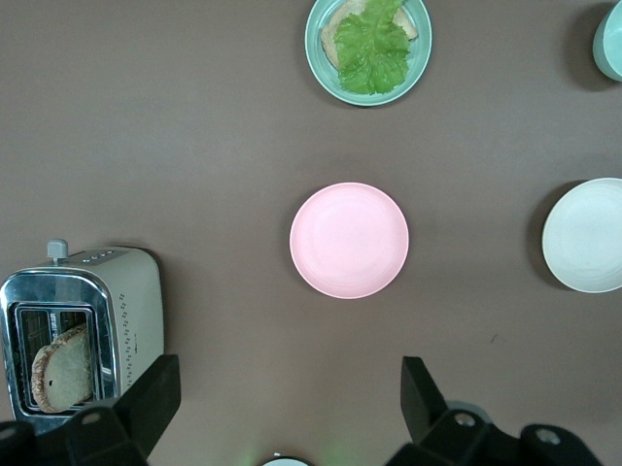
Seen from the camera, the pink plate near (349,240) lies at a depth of 0.66 m.
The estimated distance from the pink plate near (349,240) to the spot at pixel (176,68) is 0.40 m.
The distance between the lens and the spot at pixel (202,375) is 0.70 m.
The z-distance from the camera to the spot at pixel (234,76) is 0.61 m.
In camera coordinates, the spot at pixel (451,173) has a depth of 0.64 m.
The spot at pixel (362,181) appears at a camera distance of 0.64 m.
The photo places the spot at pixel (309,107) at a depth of 0.62 m.
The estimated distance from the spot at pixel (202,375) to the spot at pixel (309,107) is 0.52 m.
